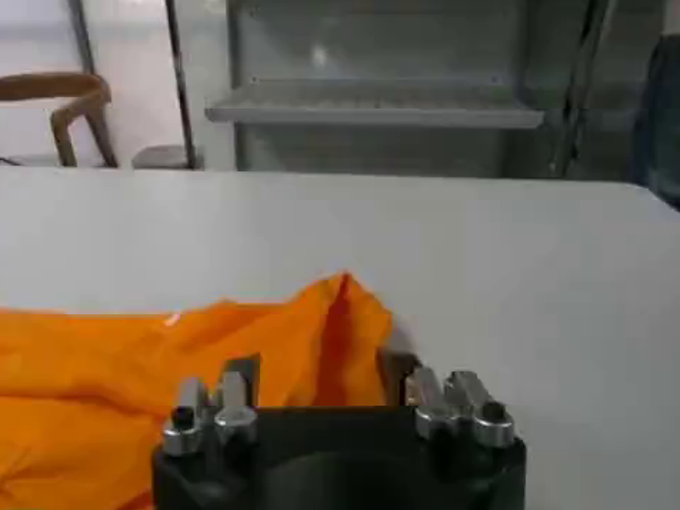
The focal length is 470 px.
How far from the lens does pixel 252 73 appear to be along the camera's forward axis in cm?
161.3

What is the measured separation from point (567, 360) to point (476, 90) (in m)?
1.300

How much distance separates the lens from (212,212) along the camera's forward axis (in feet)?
1.739

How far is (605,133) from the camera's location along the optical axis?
1193 millimetres

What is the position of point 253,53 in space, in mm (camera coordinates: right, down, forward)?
(-292, -673, 1580)

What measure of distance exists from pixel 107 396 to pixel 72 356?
52 millimetres

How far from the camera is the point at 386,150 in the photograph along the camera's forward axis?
164.6 centimetres

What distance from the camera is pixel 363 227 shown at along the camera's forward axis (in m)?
0.495

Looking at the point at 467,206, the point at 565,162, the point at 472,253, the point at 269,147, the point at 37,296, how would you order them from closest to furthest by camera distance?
the point at 37,296 < the point at 472,253 < the point at 467,206 < the point at 565,162 < the point at 269,147

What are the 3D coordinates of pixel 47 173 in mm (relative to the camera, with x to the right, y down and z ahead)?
(-417, -116, 649)

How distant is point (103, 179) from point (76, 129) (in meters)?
1.595

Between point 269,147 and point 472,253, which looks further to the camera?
point 269,147

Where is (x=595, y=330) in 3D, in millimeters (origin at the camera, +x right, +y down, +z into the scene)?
(183, 55, 349)

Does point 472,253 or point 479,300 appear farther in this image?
point 472,253

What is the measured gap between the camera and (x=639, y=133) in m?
1.130

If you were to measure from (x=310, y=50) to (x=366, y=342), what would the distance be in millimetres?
1449

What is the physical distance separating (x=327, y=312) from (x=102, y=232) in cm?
31.9

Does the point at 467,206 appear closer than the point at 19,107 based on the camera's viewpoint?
Yes

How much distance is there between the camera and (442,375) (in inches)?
12.02

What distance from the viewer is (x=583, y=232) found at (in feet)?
1.613

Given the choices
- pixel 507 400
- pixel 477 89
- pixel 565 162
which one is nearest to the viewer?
pixel 507 400

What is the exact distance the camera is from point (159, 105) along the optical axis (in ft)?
6.296

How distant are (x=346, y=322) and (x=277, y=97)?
3.908 ft
